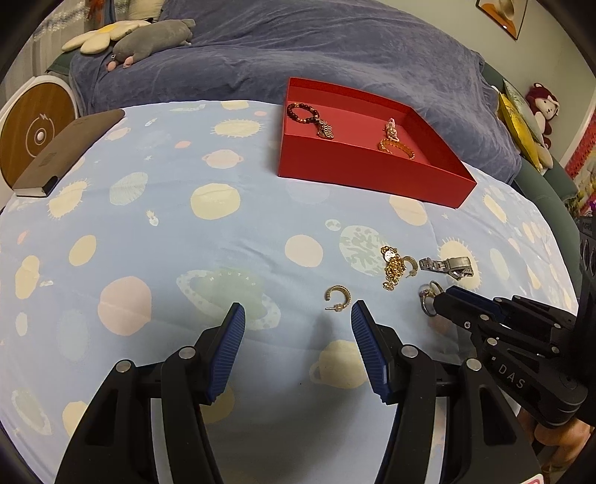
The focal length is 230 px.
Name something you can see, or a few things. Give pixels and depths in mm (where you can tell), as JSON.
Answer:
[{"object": "brown notebook", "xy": [67, 152]}, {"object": "gold hoop earring", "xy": [337, 296]}, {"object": "red tray", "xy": [372, 174], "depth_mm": 218}, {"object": "blue cover", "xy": [298, 56], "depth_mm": 652}, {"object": "silver watch", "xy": [447, 265], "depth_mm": 190}]

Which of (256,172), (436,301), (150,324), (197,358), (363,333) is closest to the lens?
(197,358)

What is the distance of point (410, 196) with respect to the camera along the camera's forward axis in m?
0.241

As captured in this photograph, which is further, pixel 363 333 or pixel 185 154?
pixel 185 154

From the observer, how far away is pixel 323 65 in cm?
61.6

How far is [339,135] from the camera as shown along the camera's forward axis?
11.79 inches

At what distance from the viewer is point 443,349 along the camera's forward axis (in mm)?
147

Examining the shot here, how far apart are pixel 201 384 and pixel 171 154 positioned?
0.244 metres

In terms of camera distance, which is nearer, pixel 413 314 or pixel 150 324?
pixel 150 324

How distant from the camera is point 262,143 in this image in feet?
0.828

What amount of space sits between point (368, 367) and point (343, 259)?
101mm

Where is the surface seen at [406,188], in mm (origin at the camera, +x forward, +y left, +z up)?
(232, -120, 69)

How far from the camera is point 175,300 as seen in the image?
135 millimetres

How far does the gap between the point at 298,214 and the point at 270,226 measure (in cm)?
2.8

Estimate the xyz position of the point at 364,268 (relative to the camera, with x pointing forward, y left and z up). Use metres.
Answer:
(0.177, -0.052, -0.015)

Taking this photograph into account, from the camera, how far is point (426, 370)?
0.064 meters

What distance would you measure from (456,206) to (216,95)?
30.66 inches

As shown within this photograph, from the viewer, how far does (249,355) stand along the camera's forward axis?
12.6cm
